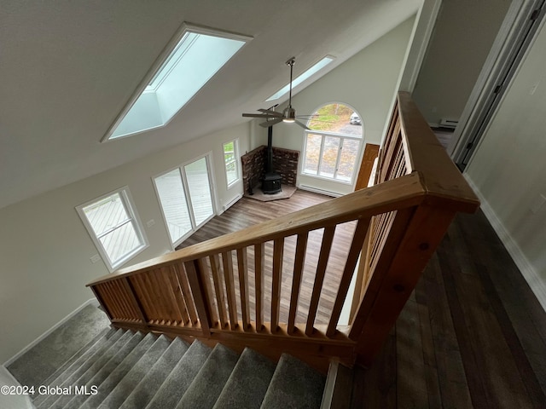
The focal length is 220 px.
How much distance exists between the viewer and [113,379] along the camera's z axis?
6.05 ft

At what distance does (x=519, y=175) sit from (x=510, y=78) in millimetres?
1274

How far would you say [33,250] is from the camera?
2.80 m

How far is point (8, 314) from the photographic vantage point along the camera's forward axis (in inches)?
107

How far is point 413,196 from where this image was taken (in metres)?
0.56

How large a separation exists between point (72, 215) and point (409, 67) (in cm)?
472

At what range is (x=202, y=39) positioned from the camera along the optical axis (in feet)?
6.87

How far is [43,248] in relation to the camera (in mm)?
2881

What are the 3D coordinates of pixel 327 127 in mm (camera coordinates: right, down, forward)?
(1582, -2255, 6453)

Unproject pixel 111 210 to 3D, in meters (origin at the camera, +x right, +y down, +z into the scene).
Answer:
(-3.12, 0.11, 4.26)

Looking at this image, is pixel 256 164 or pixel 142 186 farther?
pixel 256 164

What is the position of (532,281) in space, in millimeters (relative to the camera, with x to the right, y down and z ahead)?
(1663, 494, 1414)

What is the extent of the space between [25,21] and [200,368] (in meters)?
2.08

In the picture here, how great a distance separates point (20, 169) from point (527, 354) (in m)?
3.55

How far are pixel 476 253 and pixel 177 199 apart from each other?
17.5ft

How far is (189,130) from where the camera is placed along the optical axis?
373cm

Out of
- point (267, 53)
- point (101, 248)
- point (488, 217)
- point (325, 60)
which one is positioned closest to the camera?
point (488, 217)

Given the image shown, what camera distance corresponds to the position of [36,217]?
276 cm

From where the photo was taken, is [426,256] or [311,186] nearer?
[426,256]

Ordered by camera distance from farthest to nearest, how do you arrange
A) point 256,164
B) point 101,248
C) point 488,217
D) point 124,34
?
point 256,164 → point 101,248 → point 488,217 → point 124,34

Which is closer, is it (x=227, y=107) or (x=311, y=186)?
(x=227, y=107)

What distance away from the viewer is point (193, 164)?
5.24 meters

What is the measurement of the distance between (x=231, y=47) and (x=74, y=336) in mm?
4351
